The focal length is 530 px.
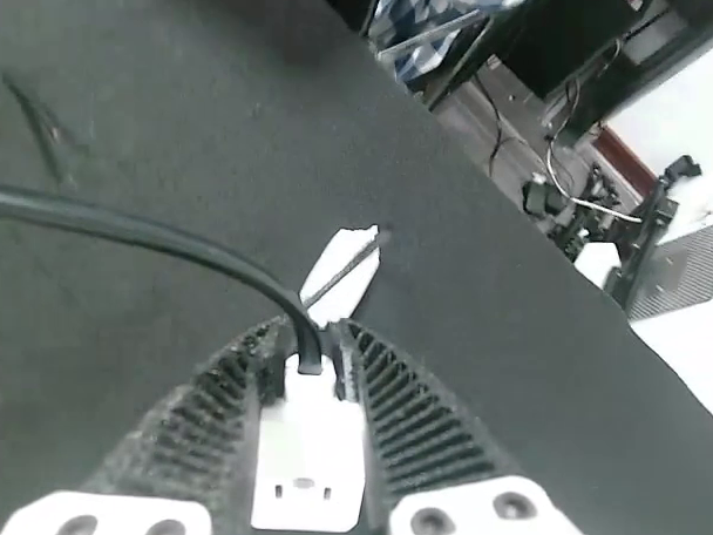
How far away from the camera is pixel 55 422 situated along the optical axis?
0.823 ft

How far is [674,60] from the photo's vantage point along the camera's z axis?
1303 mm

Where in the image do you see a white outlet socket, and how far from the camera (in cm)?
(306, 440), 12.0 cm

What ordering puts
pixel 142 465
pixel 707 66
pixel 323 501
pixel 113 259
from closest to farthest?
pixel 142 465 < pixel 323 501 < pixel 113 259 < pixel 707 66

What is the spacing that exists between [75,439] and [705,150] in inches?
62.90

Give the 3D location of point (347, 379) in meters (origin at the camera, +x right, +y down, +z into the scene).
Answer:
(-0.002, 0.024, 0.116)

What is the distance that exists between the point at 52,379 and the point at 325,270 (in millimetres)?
156

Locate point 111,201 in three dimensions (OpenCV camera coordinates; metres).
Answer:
(-0.137, -0.037, 0.299)

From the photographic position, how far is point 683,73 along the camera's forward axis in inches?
53.66

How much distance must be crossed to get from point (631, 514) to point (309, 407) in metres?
0.333

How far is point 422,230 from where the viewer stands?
37.6 centimetres

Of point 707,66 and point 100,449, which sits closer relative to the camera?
point 100,449

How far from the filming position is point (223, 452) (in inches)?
3.55

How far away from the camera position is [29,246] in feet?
0.898

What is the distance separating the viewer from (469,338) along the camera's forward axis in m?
0.358

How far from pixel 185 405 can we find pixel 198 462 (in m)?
0.015

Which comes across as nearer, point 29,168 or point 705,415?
point 29,168

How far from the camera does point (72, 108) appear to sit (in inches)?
12.19
